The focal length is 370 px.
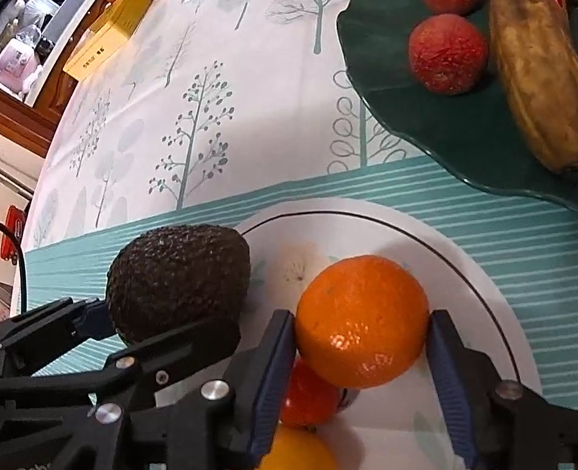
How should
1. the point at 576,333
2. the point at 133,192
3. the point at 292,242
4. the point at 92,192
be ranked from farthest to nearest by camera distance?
the point at 92,192
the point at 133,192
the point at 292,242
the point at 576,333

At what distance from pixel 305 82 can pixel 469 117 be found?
0.352 feet

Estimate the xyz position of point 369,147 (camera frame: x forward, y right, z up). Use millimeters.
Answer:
(163, 36, 40)

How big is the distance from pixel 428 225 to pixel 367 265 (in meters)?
0.04

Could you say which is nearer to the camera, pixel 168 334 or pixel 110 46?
pixel 168 334

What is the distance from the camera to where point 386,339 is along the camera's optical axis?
97 millimetres

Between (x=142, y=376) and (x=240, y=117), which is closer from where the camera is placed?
(x=142, y=376)

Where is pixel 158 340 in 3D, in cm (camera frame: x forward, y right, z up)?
(12.5, -4.8, -3.7)

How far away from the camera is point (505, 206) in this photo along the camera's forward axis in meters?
0.12

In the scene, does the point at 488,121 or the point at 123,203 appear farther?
the point at 123,203

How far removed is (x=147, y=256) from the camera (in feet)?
0.47

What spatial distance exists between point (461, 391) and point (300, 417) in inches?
2.68

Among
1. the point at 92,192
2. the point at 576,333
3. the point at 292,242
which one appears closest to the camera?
the point at 576,333

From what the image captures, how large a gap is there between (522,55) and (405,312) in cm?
9.3

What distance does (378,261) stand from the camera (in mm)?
113

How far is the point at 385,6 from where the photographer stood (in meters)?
0.17

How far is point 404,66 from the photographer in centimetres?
14.6

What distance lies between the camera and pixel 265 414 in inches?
3.13

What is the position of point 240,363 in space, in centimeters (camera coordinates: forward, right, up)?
(9.5, -1.4, -3.5)

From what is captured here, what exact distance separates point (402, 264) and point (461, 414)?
2.91 inches

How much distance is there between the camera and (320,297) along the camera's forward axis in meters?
0.11

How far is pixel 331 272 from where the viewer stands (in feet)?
0.38

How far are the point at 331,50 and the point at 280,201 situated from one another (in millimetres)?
98
